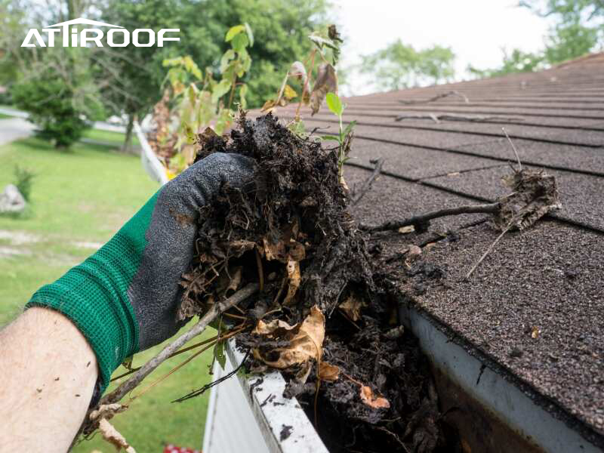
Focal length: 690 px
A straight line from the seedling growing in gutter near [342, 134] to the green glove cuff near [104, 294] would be 24.2 cm long.
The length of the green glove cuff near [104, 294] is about 15.3 cm.
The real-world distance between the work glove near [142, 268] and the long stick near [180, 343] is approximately 6.5 cm.
